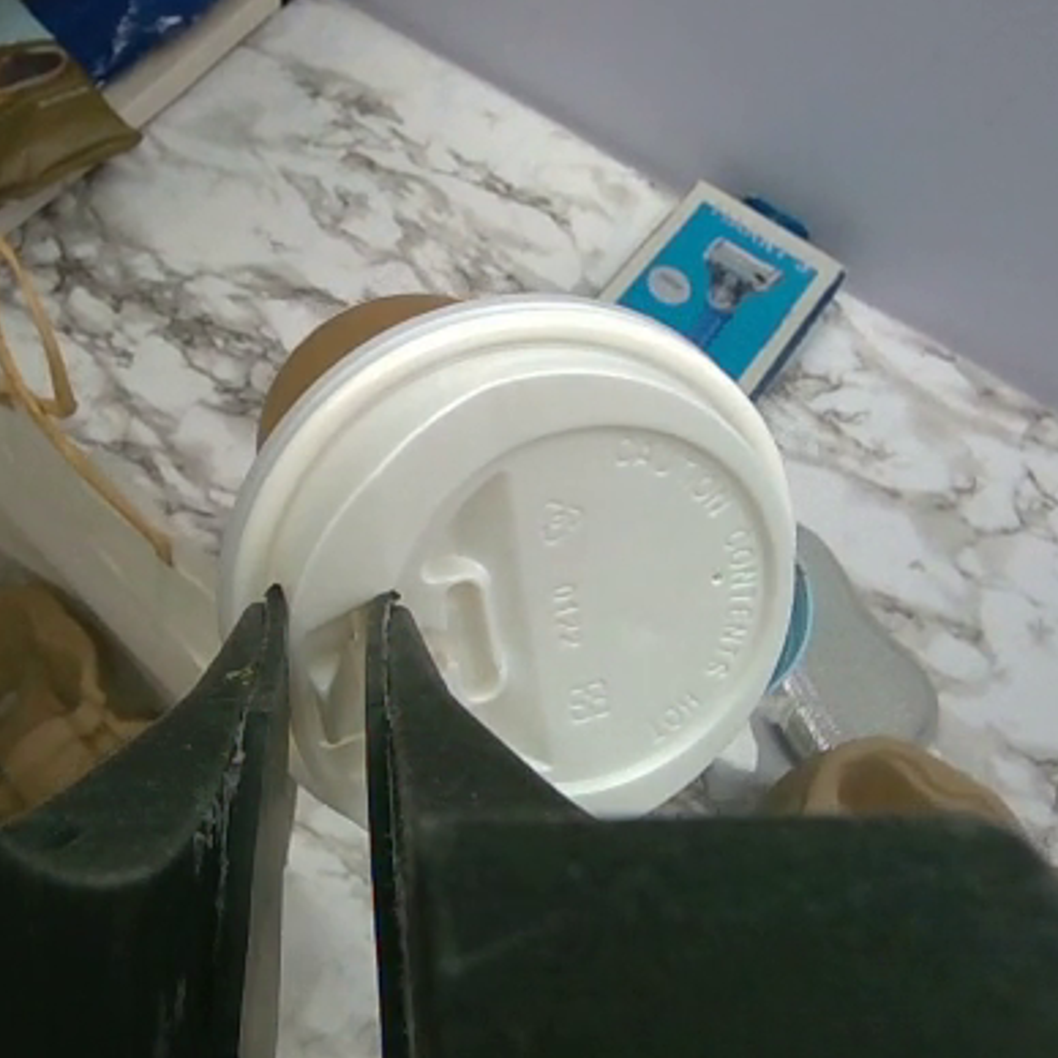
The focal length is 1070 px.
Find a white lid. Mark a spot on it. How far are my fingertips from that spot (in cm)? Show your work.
Where the fingertips would meet: pixel (334, 624), depth: about 14.9 cm
White lid: pixel (538, 464), depth: about 14.5 cm
Forward = object depth - fingertip depth = 14.5 - 14.9 = -0.4 cm
Right of the fingertips: about 2.8 cm
Down from the fingertips: about -2.2 cm
Distance = sqrt(forward^2 + right^2 + down^2) = sqrt((-0.4)^2 + 2.8^2 + (-2.2)^2) = 3.6 cm
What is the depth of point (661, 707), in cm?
16.2
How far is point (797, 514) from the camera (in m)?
0.650
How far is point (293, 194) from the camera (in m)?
0.731
